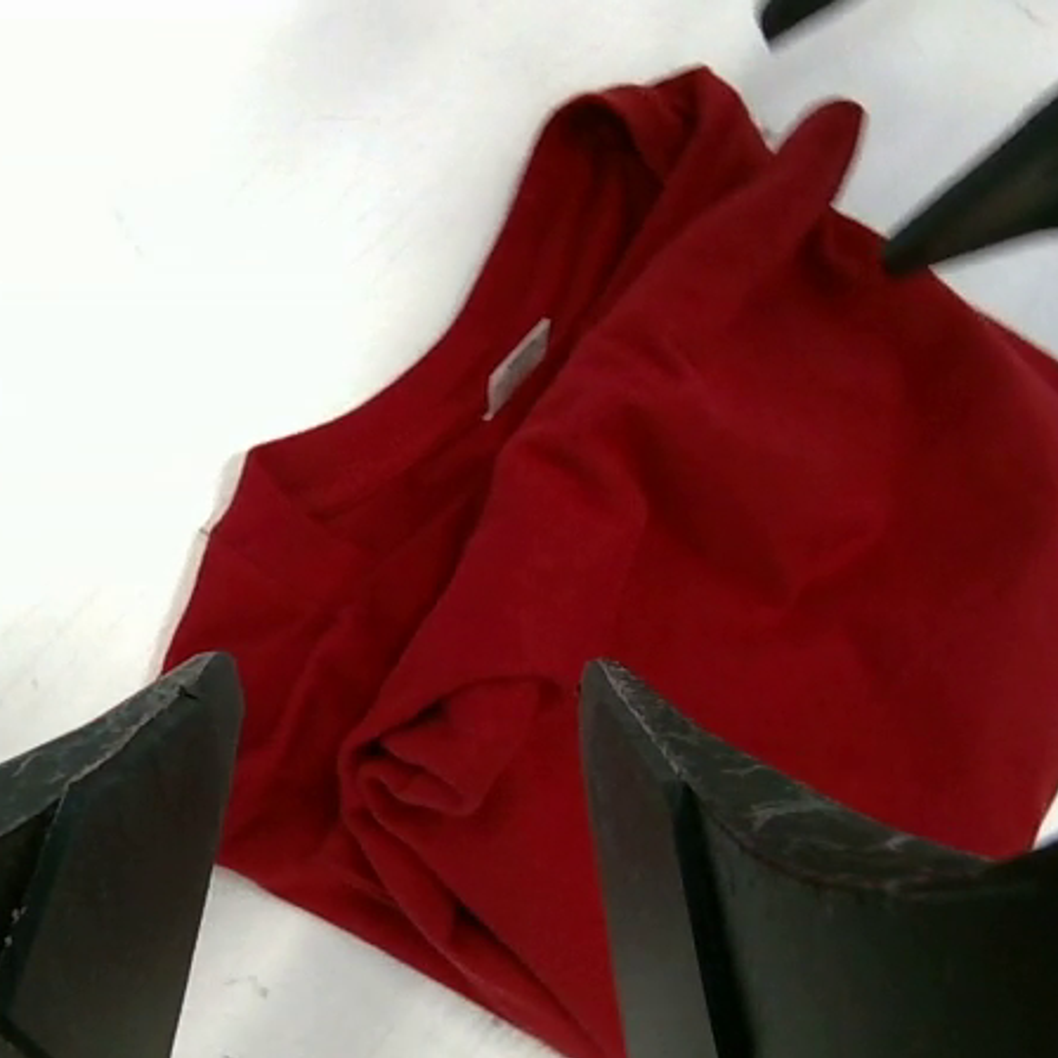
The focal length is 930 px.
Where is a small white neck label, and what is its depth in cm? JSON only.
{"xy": [518, 367], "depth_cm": 26.6}
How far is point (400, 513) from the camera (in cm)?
26.4
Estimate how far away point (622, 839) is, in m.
0.113
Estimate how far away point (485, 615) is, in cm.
20.2
